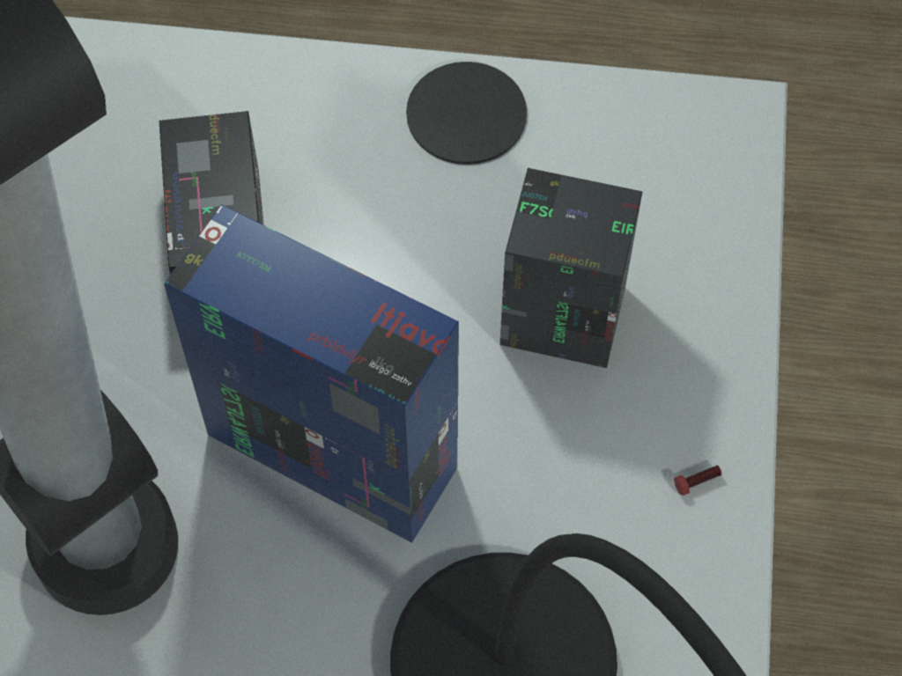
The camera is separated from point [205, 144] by 1.25 meters.
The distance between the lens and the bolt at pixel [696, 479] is 1.21 meters.
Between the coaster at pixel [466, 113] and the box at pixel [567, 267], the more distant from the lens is the coaster.
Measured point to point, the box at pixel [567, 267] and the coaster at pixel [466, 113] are 0.25 meters apart.
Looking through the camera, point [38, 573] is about 1.15 meters away.
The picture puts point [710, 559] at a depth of 1.19 meters.
